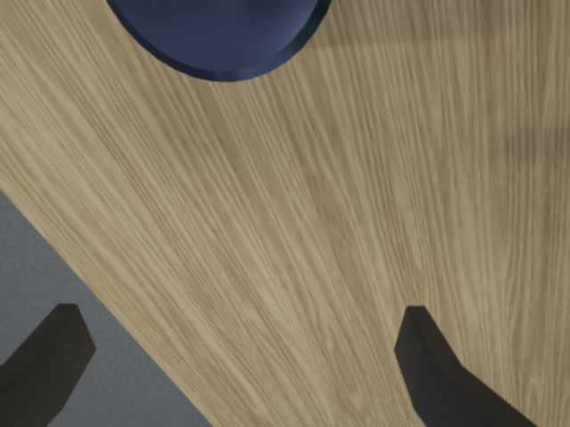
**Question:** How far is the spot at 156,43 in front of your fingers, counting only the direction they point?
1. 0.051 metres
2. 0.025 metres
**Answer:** 1

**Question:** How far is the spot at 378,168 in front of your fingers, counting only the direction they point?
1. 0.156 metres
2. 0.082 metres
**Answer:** 1

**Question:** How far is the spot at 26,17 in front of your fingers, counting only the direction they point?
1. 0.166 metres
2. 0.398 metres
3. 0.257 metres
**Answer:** 1

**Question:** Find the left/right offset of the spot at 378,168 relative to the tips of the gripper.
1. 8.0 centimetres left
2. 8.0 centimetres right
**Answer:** 2

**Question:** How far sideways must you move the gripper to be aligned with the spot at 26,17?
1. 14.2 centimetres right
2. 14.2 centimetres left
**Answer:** 2

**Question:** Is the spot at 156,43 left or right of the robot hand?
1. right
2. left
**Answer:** 2

